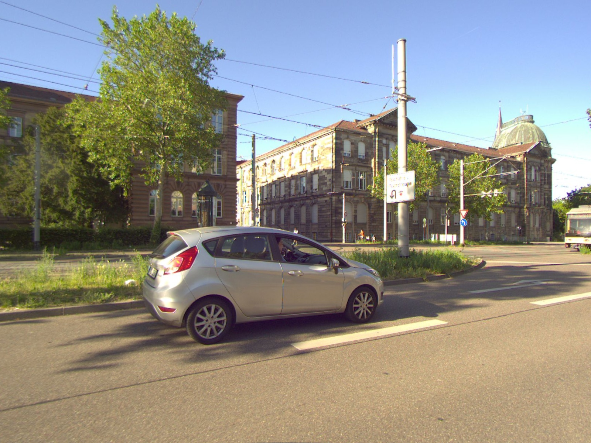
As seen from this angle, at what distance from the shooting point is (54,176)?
32.7 meters

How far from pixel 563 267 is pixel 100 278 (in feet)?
52.5

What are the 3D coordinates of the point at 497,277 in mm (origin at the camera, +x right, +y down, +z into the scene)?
(6083, 1621, 11040)

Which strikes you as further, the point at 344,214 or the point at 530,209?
the point at 530,209

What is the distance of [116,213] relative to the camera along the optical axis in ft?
114

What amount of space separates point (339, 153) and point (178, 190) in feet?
75.9

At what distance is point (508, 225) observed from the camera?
238ft

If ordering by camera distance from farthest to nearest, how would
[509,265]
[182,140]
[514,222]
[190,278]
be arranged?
[514,222] → [182,140] → [509,265] → [190,278]

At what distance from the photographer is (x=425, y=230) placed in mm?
50040

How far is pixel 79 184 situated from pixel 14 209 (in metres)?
9.18

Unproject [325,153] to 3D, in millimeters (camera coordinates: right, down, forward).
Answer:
(4295, -9428, 52470)

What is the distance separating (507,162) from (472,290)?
248 ft

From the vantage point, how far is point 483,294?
813 cm

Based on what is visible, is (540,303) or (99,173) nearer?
(540,303)

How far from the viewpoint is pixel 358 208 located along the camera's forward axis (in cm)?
5335

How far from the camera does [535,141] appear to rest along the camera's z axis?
75065mm

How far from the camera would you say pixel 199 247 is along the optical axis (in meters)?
4.65

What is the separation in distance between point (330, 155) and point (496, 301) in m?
45.2

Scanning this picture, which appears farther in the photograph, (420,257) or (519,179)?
(519,179)

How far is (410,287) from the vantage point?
353 inches

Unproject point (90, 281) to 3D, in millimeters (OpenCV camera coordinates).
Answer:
(-4300, 1214, 7542)

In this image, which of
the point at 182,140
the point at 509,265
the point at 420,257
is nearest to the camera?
the point at 420,257

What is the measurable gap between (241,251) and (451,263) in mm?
9907
